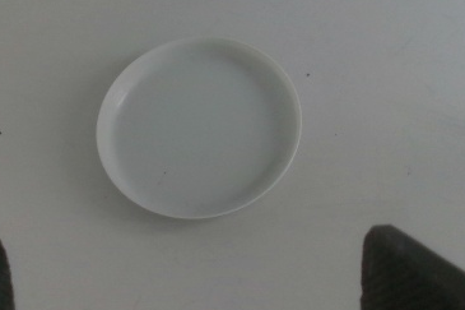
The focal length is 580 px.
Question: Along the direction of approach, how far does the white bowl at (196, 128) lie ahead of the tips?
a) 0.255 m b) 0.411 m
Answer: b

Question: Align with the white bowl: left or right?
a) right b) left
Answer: a

